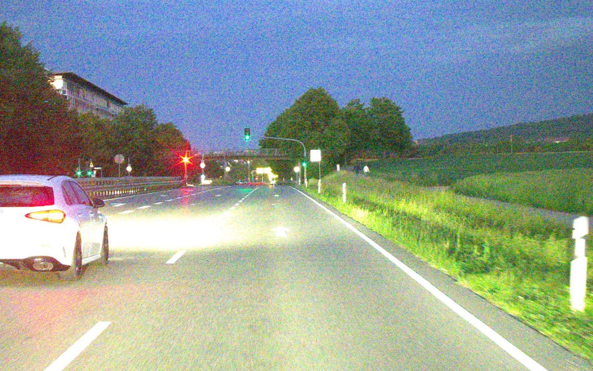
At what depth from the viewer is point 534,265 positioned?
19862mm

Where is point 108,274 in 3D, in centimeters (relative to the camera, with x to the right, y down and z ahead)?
(-261, 122, 1779)

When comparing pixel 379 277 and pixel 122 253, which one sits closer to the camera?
pixel 379 277

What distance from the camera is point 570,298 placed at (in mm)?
15029

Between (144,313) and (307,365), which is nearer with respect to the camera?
(307,365)

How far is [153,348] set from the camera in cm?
1069

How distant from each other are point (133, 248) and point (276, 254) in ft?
9.27

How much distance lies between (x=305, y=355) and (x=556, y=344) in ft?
7.60

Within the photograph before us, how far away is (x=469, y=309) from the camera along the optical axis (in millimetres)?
13781

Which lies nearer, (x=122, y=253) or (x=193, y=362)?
(x=193, y=362)

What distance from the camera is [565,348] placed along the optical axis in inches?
430

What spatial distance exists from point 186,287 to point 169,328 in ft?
13.2

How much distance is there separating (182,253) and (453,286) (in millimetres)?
7080

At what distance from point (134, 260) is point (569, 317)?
8.56m

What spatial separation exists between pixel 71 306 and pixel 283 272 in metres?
4.99

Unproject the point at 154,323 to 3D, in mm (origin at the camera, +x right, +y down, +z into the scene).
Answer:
(-1364, 1323, 12355)

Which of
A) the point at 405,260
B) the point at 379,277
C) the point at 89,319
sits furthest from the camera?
the point at 405,260

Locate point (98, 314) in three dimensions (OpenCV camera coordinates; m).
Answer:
(-2.01, 1.30, 13.01)

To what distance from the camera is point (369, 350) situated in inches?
420

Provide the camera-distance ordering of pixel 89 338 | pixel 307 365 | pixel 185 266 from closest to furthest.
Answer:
pixel 307 365 → pixel 89 338 → pixel 185 266

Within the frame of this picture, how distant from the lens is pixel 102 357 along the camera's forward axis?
10271 millimetres

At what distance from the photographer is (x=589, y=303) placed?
1366cm

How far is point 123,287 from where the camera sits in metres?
15.9
